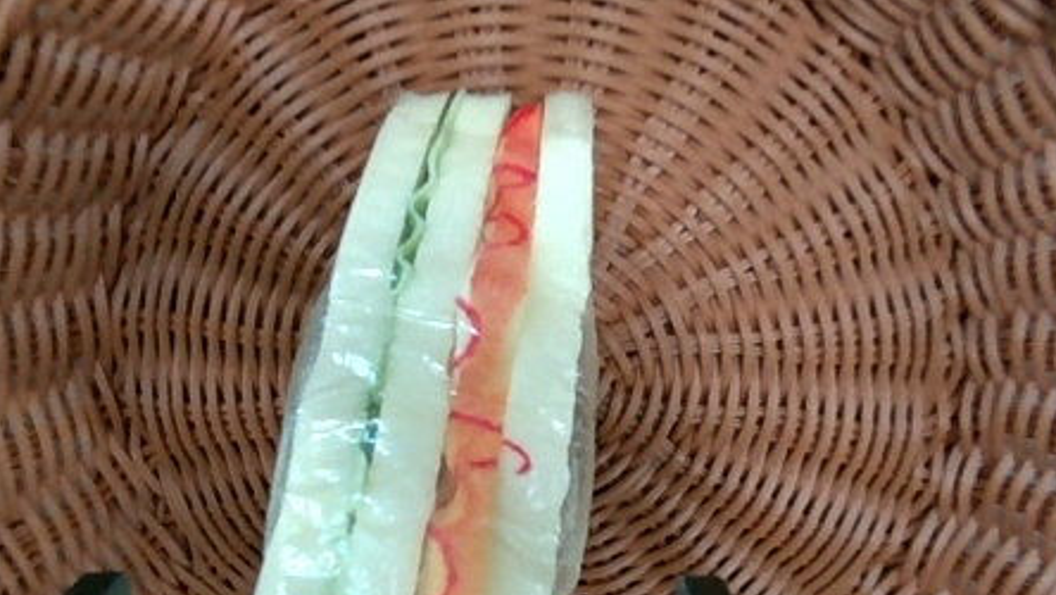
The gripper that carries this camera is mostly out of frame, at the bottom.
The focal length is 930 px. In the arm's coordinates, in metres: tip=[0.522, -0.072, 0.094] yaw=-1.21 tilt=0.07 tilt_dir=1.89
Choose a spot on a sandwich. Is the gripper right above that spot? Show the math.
Sandwich: at (426, 493)
Going straight down, the gripper lands at: (411, 588)
Gap right in the image ≈ 0.004 m
Gap up in the image ≈ 0.019 m
Image right, in the arm's axes = (cos(yaw), sin(yaw)) = (cos(-1.21), sin(-1.21)) = (0.353, -0.936)
Image up, in the arm's axes = (-sin(yaw), cos(yaw)) = (0.936, 0.353)
Move = gap right × image right + gap up × image up = 0.004 × (0.353, -0.936) + 0.019 × (0.936, 0.353) = (0.019, 0.003) m
Goal = tip + move = (0.522, -0.072) + (0.019, 0.003) = (0.541, -0.069) m
Distance to move = √(0.019² + 0.003²) = 0.019 m
Lined up (within 0.02 m)? 0.019 < 0.02, so yes
